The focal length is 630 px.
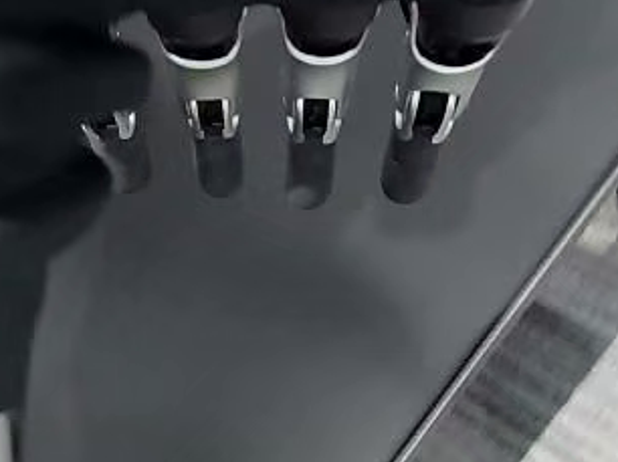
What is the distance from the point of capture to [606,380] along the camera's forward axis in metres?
0.62

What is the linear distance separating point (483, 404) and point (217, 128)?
0.58 meters

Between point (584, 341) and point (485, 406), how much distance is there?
11.4 cm

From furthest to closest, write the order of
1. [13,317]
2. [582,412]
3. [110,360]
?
[582,412] > [110,360] > [13,317]

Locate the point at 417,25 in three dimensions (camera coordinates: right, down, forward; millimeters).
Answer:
(18, -35, 122)

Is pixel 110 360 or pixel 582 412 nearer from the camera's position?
pixel 110 360

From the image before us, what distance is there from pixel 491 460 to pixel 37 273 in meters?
0.65

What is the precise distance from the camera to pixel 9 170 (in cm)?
6.0

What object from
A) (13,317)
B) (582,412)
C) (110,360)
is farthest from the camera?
(582,412)

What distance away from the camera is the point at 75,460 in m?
0.24

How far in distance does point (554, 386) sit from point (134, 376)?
51.0 cm

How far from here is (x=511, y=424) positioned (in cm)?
64.1

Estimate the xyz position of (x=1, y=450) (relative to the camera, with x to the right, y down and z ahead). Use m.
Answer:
(-0.034, 0.024, 0.065)

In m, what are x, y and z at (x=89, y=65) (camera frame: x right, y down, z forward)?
(-0.022, -0.016, 0.066)

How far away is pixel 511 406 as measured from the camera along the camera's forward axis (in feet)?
2.13

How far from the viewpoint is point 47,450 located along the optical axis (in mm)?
234

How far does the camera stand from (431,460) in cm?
66.5

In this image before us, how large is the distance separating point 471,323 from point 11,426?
39.9 centimetres

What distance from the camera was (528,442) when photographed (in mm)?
626

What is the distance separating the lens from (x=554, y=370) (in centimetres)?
64.6

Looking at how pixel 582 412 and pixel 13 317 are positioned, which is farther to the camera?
pixel 582 412
